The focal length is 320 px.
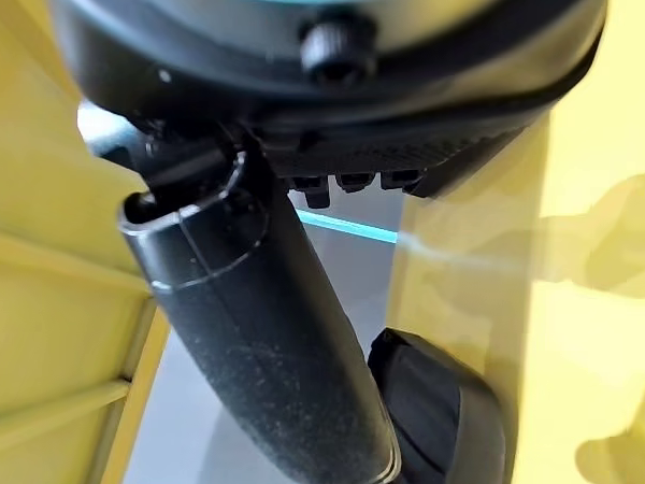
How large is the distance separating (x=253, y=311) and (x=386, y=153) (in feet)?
0.146

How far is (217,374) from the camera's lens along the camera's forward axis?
7.1 cm

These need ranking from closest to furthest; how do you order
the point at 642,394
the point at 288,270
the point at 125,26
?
the point at 125,26
the point at 288,270
the point at 642,394

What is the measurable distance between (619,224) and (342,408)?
0.148m

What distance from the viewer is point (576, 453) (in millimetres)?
136

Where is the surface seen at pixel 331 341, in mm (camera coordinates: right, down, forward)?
(2, 23, 75)

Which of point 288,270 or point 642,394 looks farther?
point 642,394

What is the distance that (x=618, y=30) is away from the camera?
169 millimetres

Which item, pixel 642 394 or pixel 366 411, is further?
pixel 642 394

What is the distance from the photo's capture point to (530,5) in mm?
49

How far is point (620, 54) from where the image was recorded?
0.165m

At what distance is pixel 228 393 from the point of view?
0.073m

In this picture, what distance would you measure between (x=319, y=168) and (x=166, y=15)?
1.62 inches

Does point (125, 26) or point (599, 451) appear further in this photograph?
point (599, 451)

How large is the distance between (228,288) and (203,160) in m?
0.025

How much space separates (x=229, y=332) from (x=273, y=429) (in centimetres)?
2.9

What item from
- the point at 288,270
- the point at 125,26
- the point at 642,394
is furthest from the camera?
the point at 642,394

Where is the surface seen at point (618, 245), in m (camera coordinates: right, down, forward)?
(0.128, 0.002, 0.141)

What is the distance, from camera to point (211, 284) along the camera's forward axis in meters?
0.064

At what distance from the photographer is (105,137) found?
6.1cm

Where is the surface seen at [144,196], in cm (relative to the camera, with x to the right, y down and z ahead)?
(-3.8, -1.0, 6.8)

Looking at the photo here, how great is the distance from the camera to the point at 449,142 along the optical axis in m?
0.068

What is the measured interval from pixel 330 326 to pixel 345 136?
0.042 m
